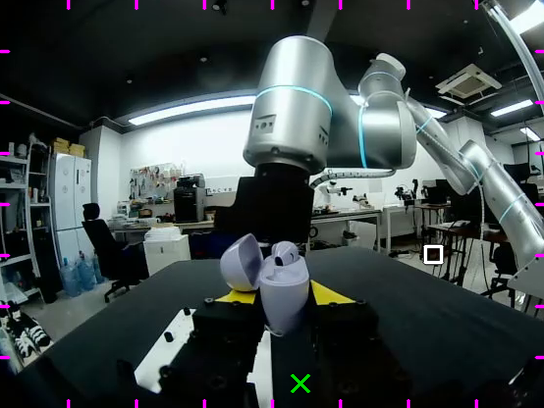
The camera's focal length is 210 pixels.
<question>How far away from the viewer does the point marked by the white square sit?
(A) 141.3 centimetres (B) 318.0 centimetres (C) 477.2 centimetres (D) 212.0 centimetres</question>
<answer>(D) 212.0 centimetres</answer>
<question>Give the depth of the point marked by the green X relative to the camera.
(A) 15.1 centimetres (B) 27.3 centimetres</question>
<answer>(A) 15.1 centimetres</answer>
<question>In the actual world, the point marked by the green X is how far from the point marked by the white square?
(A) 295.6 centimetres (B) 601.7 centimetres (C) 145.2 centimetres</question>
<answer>(A) 295.6 centimetres</answer>
